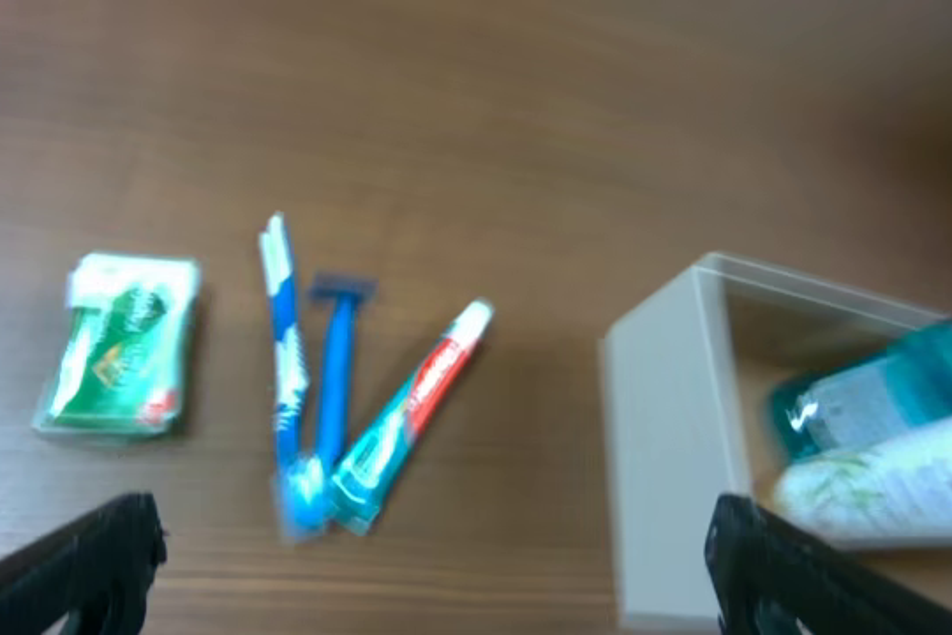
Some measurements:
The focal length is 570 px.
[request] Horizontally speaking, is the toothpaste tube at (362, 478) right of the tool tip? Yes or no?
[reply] no
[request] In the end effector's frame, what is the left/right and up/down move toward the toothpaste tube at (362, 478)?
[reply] 3.9 cm to the left / 13.4 cm down
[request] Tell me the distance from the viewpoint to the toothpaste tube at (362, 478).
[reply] 29.9 cm
